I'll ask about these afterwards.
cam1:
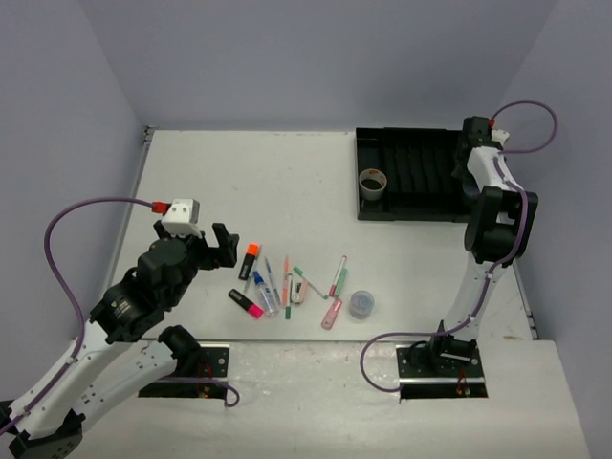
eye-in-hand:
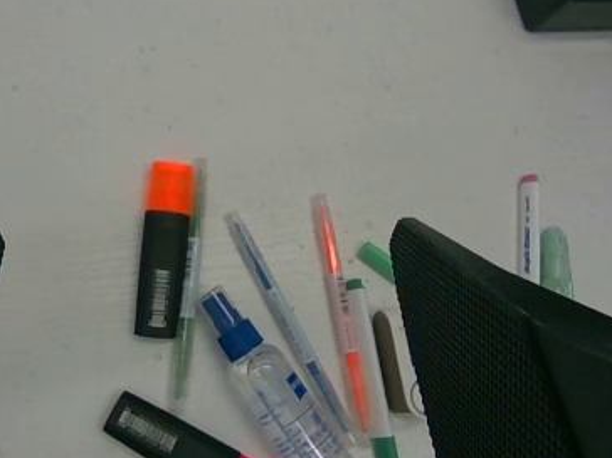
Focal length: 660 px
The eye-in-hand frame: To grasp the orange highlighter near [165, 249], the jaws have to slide left.
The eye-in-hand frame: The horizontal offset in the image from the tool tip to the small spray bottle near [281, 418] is 3.9 centimeters to the right.
